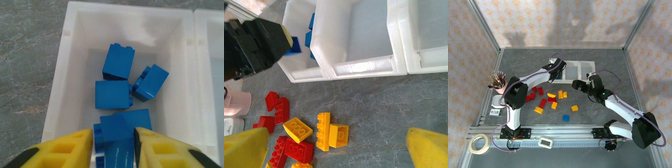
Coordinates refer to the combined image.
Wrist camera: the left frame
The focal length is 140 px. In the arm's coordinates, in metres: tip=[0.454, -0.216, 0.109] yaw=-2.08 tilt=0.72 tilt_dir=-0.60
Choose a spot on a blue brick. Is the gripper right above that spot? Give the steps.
Blue brick: pixel (117, 130)
Where the gripper would land: (112, 135)
Error right in the image ≈ 0.004 m
Error up in the image ≈ 0.003 m
Image right, in the arm's axes = (cos(yaw), sin(yaw)) = (cos(-2.08), sin(-2.08)) = (-0.487, -0.873)
Image up, in the arm's axes = (-sin(yaw), cos(yaw)) = (0.873, -0.487)
Move = error right · image right + error up · image up = 0.004 · (-0.487, -0.873) + 0.003 · (0.873, -0.487) = (0.001, -0.005) m
New position = tip + move = (0.454, -0.216) + (0.001, -0.005) = (0.455, -0.221) m
Distance to move = √(0.001² + (-0.005)²) = 0.005 m
Lined up (within 0.02 m)? 0.005 < 0.02, so yes
